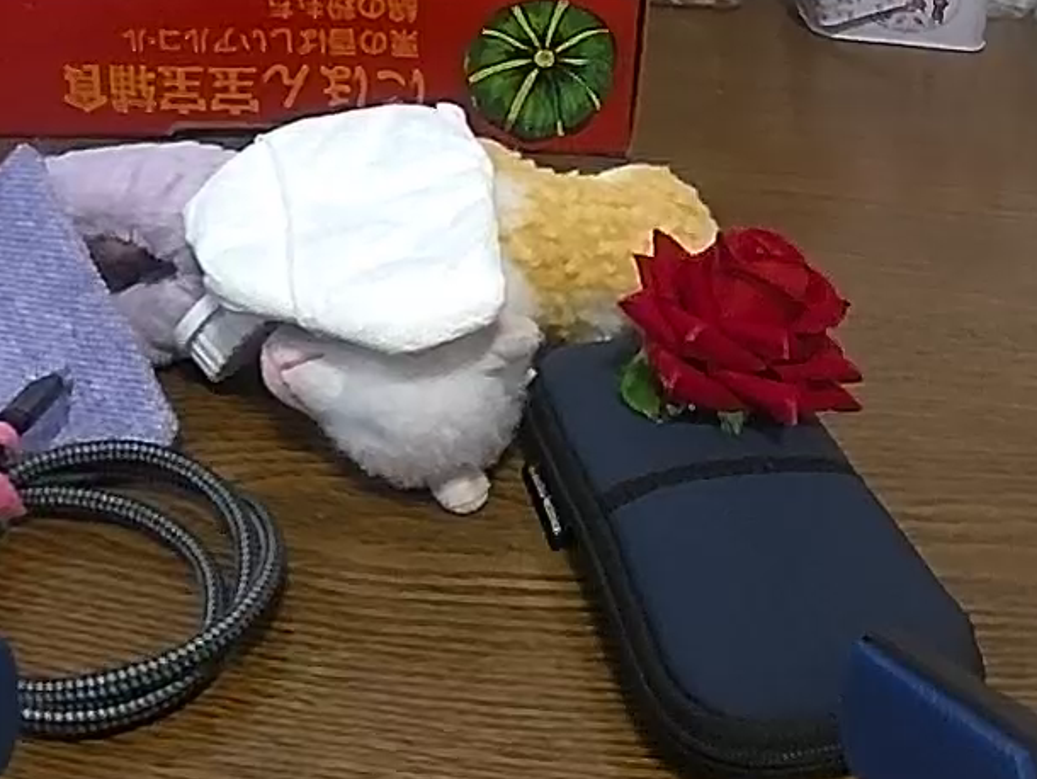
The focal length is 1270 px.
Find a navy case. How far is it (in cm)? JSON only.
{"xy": [736, 560], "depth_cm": 24.8}
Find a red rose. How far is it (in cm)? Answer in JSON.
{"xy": [736, 322], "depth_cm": 27.8}
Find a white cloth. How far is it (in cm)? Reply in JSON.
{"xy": [349, 223], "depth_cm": 30.9}
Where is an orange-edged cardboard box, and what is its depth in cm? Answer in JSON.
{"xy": [104, 16], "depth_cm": 49.0}
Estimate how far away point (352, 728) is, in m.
0.245
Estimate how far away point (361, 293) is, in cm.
28.4
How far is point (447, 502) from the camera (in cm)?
30.2
